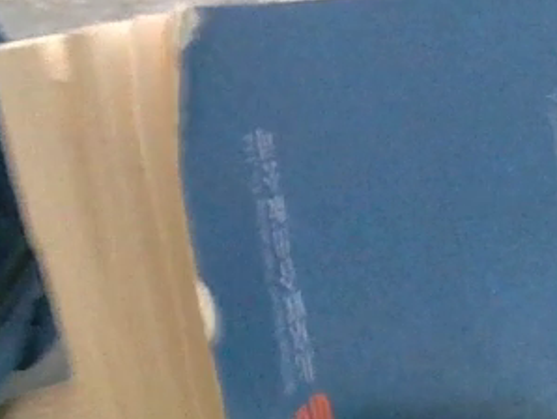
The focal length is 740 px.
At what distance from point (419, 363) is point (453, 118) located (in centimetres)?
2.6

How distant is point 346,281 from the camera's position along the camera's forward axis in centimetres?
7.0

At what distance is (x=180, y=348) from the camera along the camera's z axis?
6.7 centimetres

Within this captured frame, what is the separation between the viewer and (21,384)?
1.224 ft

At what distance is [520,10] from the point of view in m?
0.08

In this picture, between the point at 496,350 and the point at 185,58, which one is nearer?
the point at 185,58

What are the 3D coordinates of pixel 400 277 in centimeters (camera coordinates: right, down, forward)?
(1.2, 0.7, 7.4)

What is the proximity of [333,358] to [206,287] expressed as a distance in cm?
1.6

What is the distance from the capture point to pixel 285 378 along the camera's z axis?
0.07 meters

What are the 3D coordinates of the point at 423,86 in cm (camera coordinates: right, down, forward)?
(1.5, -1.2, 7.3)

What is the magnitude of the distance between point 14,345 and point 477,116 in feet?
0.98

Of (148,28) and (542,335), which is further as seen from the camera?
(542,335)

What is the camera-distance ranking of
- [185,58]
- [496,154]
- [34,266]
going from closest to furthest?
[185,58] < [496,154] < [34,266]

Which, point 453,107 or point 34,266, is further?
point 34,266

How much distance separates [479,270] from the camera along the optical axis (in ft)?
0.27

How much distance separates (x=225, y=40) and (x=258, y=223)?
1.6 centimetres

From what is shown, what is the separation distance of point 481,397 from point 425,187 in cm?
2.7

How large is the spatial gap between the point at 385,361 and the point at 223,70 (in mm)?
34

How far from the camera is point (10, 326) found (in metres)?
0.33

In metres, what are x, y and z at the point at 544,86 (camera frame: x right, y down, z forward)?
(0.031, -0.014, 0.085)

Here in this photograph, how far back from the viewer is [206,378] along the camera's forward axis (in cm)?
6.6

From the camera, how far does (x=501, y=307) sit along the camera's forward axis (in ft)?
0.28

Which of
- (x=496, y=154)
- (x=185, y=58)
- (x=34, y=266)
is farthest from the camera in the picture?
(x=34, y=266)
